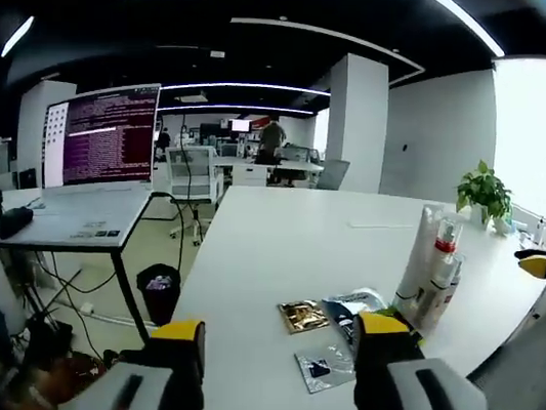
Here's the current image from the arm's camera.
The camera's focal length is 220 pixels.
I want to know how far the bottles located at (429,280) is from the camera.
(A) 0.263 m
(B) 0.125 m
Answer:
(A)
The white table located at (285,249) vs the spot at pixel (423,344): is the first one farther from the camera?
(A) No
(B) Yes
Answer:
(B)
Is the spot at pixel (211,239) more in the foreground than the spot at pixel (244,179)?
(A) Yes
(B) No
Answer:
(A)
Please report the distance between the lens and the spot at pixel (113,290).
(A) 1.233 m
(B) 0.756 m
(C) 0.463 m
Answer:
(A)
